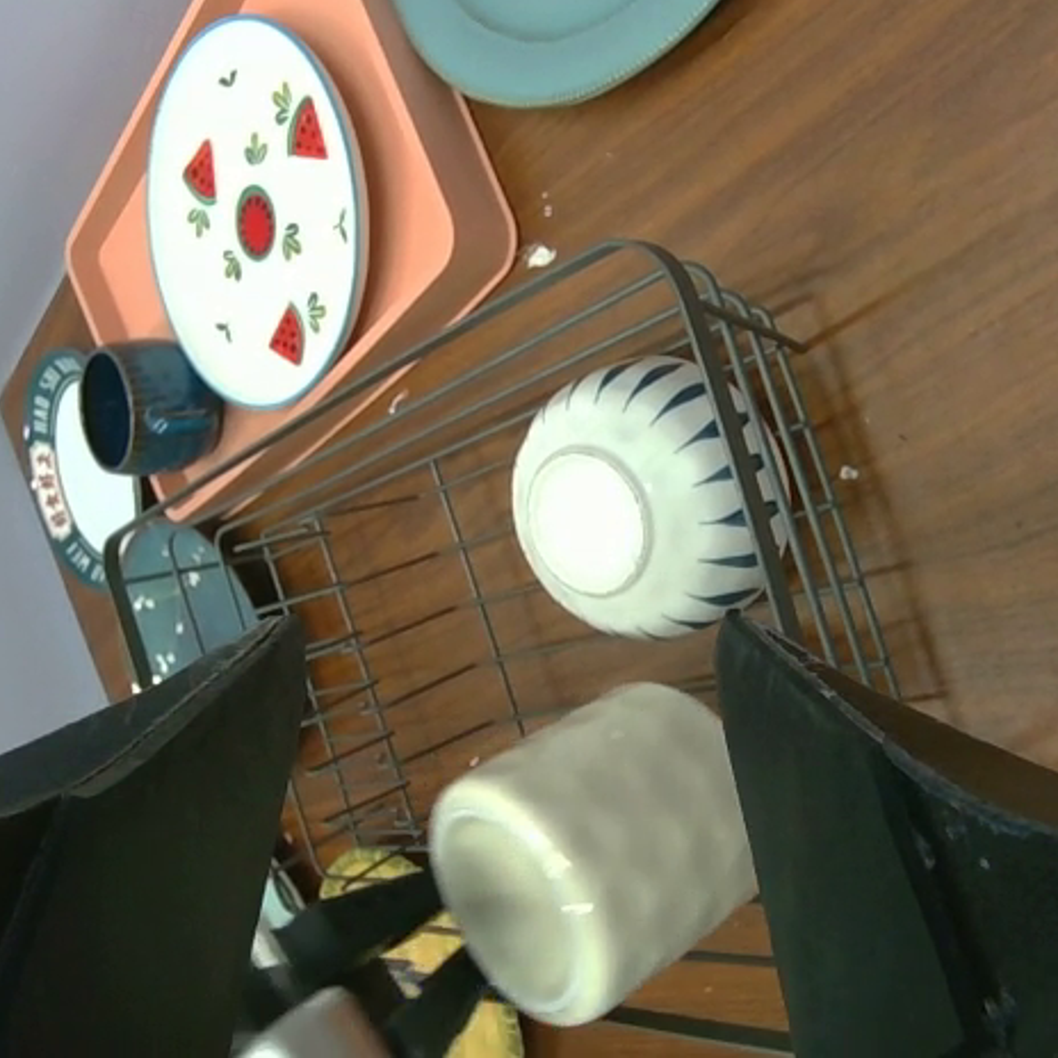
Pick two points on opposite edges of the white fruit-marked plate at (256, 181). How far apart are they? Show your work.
Physical size ≈ 20.1 cm
Edges: (248, 16), (265, 405)
Apparent size = √((265 - 248)² + (405 - 16)²) = 389 px
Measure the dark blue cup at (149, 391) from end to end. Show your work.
Physical size ≈ 7.7 cm
Edges: (143, 343), (159, 470)
Apparent size = √((159 - 143)² + (470 - 343)²) = 128 px
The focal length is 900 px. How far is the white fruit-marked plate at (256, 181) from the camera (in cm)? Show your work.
Depth = focal length · physical size / apparent size = 900 · 20.1 / 389 = 46.5 cm
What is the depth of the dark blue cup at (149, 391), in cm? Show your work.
Depth = focal length · physical size / apparent size = 900 · 7.7 / 128 = 54.1 cm
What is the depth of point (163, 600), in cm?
68.0
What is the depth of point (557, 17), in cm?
36.9
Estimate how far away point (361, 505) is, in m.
0.528
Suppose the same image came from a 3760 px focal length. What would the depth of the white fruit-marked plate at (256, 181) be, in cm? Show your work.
Depth = focal length · physical size / apparent size = 3760 · 20.1 / 389 = 194.3 cm
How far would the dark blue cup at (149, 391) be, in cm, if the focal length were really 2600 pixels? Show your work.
Depth = focal length · physical size / apparent size = 2600 · 7.7 / 128 = 156.4 cm
